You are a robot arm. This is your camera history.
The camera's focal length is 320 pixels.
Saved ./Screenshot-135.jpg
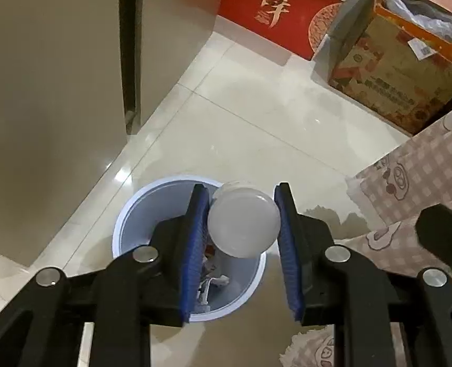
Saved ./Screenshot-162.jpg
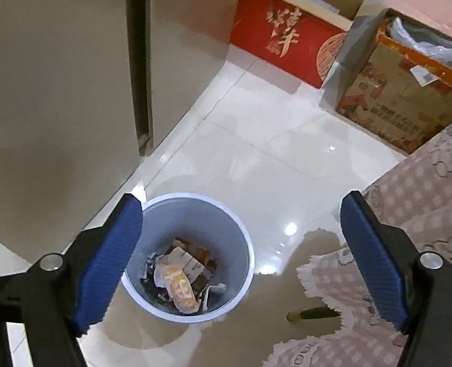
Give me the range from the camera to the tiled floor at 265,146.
100.8 cm

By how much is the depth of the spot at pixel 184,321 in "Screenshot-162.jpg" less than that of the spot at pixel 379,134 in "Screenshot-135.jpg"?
52.1 cm

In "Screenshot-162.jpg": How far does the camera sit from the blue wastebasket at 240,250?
61.6 cm

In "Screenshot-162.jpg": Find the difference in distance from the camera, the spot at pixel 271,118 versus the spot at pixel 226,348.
34.6 cm

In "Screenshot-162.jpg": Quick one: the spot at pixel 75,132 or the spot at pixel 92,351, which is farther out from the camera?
The spot at pixel 92,351

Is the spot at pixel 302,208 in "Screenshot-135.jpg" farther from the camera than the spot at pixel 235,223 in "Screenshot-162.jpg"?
Yes

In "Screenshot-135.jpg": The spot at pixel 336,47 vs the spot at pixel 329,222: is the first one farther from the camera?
Yes

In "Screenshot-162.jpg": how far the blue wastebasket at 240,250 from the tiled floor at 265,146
47.3 cm

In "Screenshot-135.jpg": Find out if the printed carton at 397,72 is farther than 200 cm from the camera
No

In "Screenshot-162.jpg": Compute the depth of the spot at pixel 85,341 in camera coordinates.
65.9 cm

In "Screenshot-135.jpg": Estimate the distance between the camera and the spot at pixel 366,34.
83.2 cm

